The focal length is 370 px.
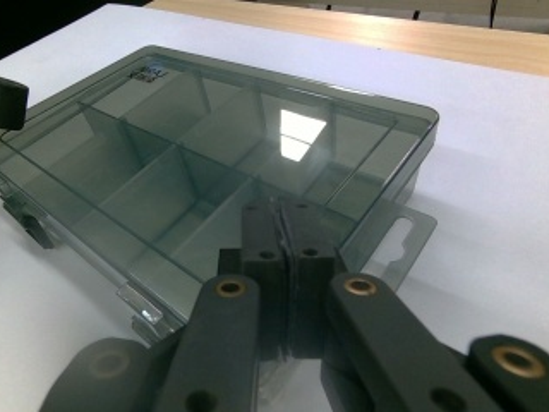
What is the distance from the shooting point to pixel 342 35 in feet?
1.226

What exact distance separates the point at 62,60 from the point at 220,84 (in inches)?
9.92

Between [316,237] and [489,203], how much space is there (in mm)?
136

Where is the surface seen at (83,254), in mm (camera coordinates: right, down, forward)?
(-79, 20, 147)

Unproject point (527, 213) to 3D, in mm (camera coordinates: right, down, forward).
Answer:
(114, 4, 179)

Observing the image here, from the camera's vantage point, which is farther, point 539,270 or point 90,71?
point 90,71

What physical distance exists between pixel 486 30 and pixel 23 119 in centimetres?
37.0

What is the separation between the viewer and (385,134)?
17.7 centimetres

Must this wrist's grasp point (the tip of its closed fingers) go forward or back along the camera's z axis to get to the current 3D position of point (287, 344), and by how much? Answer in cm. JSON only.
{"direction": "back", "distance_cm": 3.0}

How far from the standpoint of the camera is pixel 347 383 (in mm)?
66

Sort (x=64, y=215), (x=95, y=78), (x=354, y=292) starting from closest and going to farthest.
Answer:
(x=354, y=292) < (x=64, y=215) < (x=95, y=78)

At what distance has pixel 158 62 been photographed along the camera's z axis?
0.829ft

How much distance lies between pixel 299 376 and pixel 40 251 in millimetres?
156

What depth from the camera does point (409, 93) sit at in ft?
0.830

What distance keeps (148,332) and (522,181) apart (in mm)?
186

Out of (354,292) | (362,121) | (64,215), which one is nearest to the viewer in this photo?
(354,292)

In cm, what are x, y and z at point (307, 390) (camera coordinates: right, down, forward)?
(1.2, 6.6, 13.5)

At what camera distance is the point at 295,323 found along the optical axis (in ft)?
0.261

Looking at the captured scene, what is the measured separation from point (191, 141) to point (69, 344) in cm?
10.9

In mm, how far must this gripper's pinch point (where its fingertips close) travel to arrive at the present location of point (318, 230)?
27

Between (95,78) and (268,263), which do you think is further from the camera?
(95,78)

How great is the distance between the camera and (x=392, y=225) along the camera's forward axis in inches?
5.37

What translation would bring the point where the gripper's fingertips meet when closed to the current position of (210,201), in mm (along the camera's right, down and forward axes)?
(-34, -9, 87)

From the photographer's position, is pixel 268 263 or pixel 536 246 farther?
pixel 536 246

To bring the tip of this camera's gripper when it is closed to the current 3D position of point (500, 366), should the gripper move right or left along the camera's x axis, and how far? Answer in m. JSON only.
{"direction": "right", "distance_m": 0.033}

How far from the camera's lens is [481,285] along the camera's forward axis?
0.157 m

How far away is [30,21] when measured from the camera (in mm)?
674
